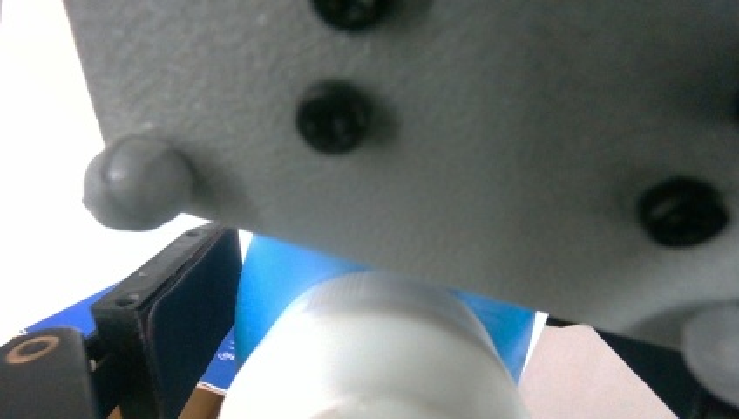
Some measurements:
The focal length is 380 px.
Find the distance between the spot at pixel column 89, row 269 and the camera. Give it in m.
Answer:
Its depth is about 0.388 meters.
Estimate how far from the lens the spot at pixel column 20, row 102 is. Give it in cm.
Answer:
I'd say 36.0 centimeters.
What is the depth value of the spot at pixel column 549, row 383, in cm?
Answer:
The depth is 111.4 centimeters.
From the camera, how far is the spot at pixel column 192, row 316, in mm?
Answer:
I'd estimate 77 millimeters.
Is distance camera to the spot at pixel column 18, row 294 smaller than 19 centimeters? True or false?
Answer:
false
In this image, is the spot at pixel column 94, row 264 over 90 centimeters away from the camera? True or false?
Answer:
false
